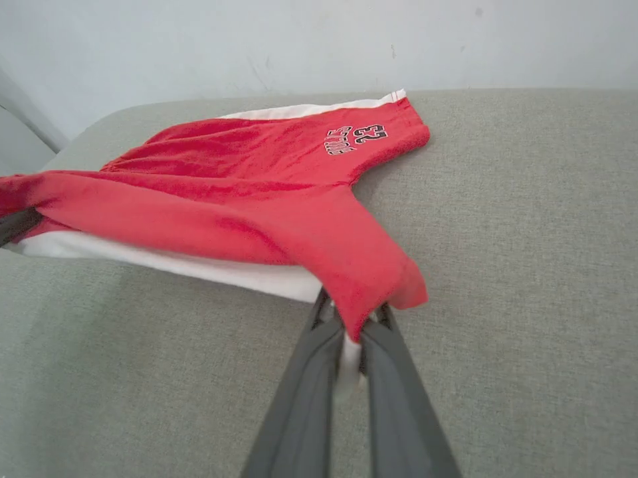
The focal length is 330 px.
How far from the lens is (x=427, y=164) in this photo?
0.300m

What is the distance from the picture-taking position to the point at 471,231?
0.794 ft

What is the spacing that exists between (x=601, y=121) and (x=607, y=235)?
15.6 cm

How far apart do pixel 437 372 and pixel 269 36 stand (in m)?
0.586

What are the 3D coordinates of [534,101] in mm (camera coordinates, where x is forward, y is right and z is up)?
(339, 240, 153)

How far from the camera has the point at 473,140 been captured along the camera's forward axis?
1.016 ft

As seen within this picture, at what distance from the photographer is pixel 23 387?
11.19 inches

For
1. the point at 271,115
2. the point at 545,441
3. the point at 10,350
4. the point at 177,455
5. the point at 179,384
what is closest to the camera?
the point at 545,441

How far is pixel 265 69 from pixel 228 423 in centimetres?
59.3

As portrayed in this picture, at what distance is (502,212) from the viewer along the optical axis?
9.66 inches

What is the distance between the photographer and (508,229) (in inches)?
9.25

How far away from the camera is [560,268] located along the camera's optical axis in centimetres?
20.7

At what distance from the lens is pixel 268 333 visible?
0.241 m

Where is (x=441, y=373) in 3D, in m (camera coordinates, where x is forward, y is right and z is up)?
(0.194, 0.075, -0.083)

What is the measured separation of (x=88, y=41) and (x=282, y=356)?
32.11 inches

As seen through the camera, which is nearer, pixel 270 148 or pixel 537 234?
pixel 537 234

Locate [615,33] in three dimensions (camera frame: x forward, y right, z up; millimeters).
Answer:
(387, 397, 279)

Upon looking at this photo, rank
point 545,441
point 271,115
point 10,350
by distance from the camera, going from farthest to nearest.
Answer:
point 271,115 → point 10,350 → point 545,441

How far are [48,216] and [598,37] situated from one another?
63.9 cm

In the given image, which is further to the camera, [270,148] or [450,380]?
[270,148]

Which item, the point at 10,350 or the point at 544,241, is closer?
the point at 544,241

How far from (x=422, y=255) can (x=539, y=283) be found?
0.262 feet

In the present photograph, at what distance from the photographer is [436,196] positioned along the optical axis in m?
0.272
